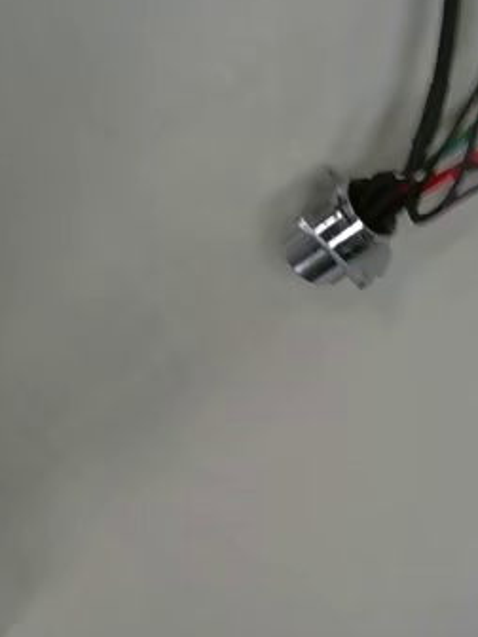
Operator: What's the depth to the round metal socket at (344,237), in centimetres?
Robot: 24.7 centimetres from the camera.
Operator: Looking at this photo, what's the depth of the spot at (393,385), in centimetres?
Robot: Roughly 26.7 centimetres.
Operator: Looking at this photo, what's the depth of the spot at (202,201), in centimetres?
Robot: Roughly 26.2 centimetres from the viewpoint.
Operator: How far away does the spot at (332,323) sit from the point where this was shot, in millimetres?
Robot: It's roughly 265 millimetres from the lens.
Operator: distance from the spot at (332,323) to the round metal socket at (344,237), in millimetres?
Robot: Roughly 33 millimetres in a straight line.
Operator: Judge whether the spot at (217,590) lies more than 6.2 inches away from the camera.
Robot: Yes
